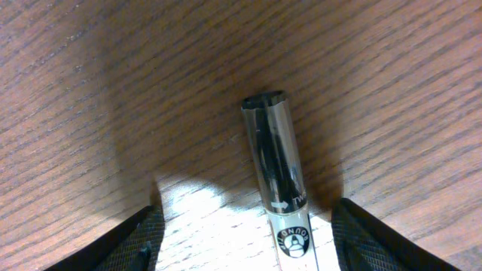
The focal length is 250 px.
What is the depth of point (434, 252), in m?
0.10
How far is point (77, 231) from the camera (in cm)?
9.8
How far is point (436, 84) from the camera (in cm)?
8.2
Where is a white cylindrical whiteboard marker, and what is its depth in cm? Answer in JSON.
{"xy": [265, 106], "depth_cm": 6.9}
